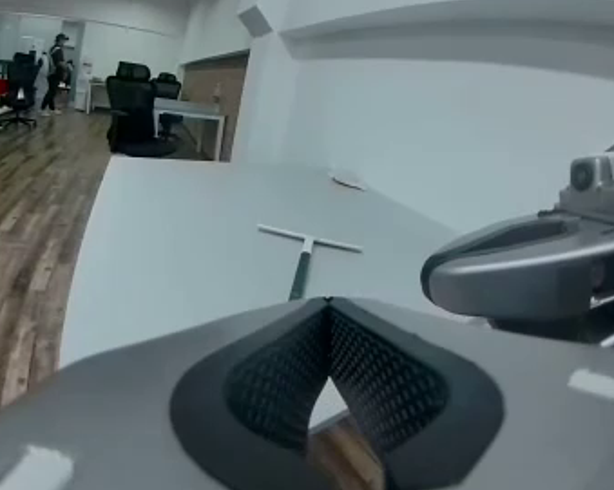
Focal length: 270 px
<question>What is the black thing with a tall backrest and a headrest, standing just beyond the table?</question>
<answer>It is an office chair.</answer>
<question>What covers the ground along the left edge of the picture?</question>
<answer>It is a wood-look plank floor.</answer>
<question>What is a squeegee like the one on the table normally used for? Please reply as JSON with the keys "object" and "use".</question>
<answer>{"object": "squeegee", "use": "wiping water off smooth surfaces such as windows"}</answer>
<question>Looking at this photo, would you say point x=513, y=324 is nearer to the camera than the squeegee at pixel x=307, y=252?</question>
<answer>yes</answer>
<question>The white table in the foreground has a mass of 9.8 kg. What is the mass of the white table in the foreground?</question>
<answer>The white table in the foreground has a mass of 9.8 kg.</answer>
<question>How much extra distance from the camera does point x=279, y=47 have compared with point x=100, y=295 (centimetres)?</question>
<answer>110.0 cm</answer>
